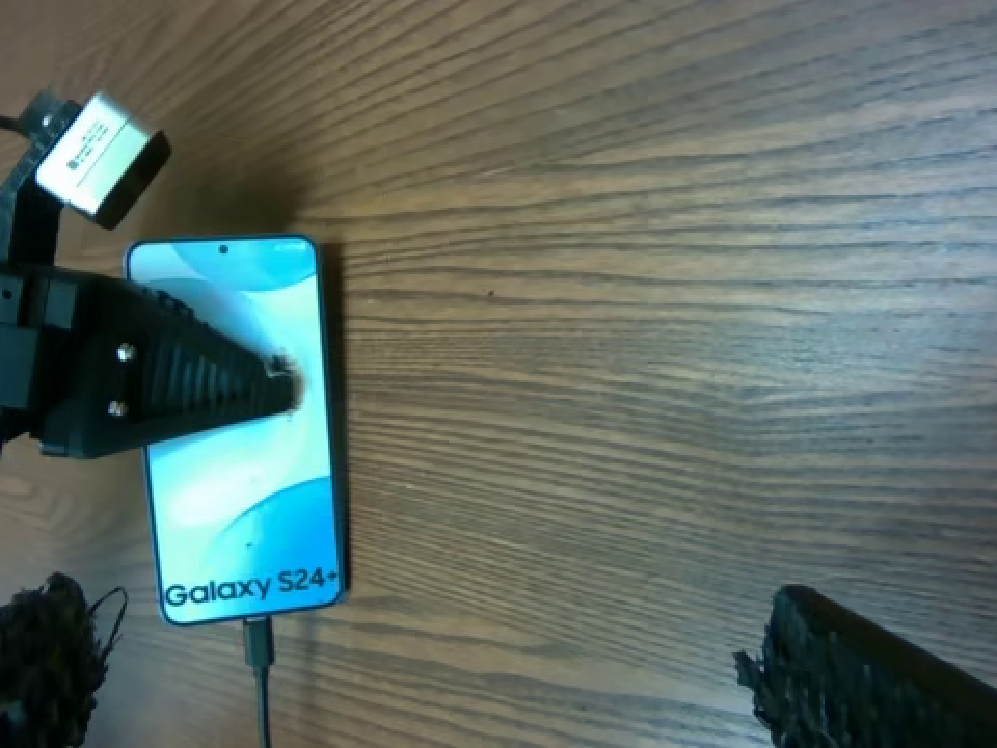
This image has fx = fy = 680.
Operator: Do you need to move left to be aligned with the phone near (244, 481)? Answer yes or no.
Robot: yes
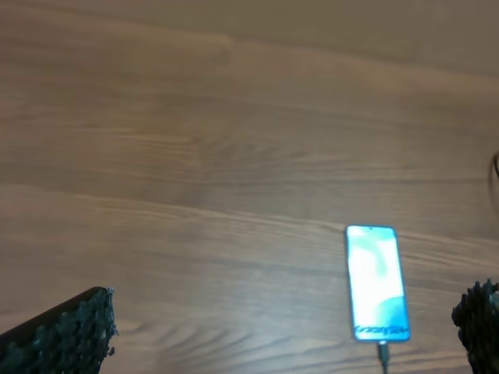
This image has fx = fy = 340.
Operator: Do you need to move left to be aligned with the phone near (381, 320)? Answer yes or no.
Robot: no
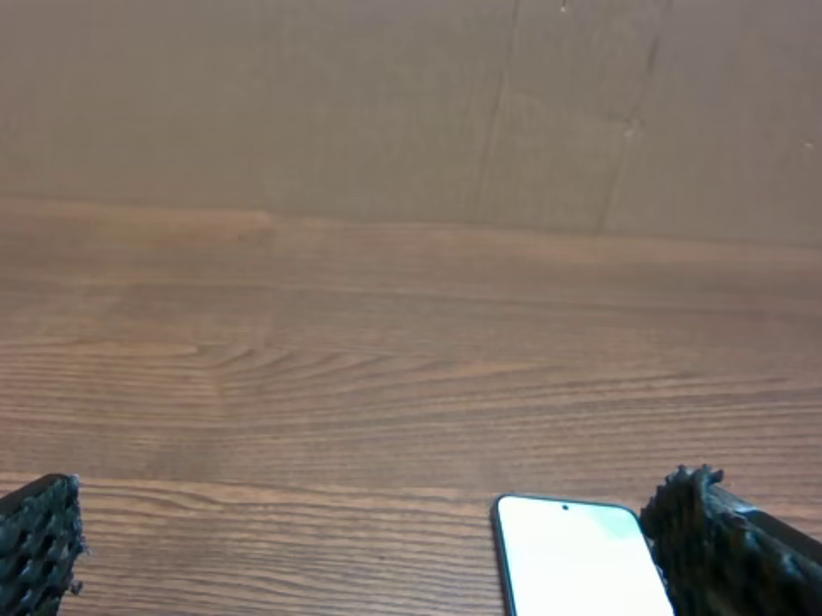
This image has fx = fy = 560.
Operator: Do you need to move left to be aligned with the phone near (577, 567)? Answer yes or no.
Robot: no
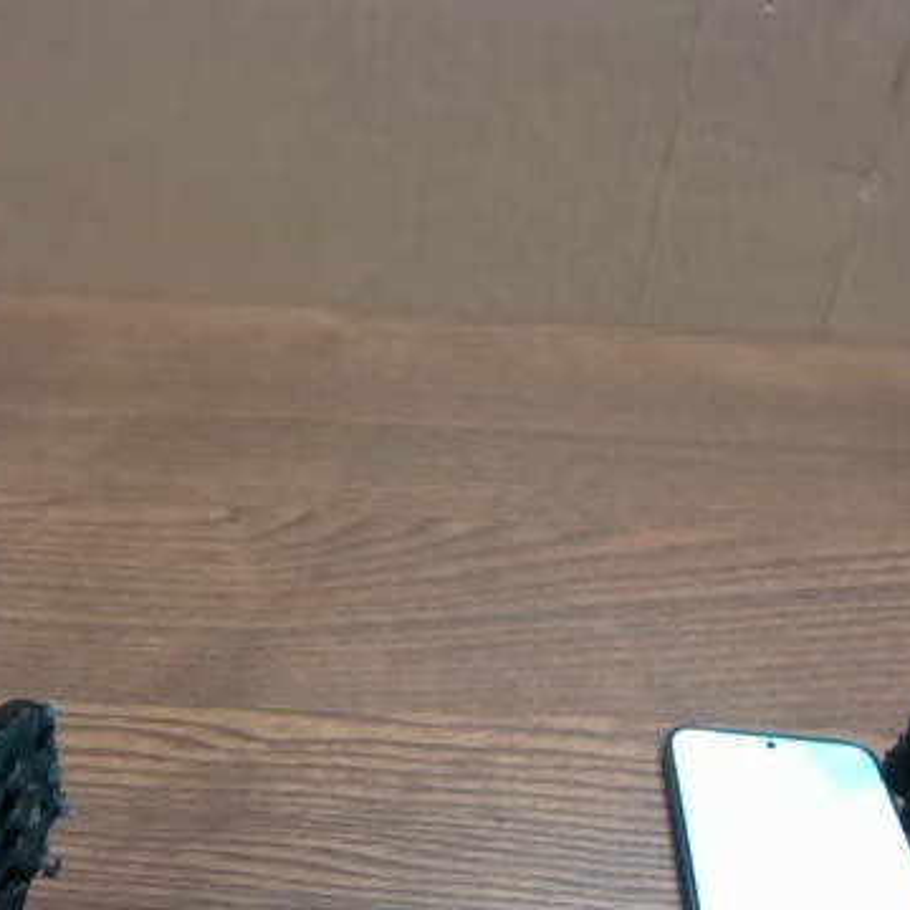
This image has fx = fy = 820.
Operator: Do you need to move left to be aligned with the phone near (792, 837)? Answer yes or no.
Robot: no
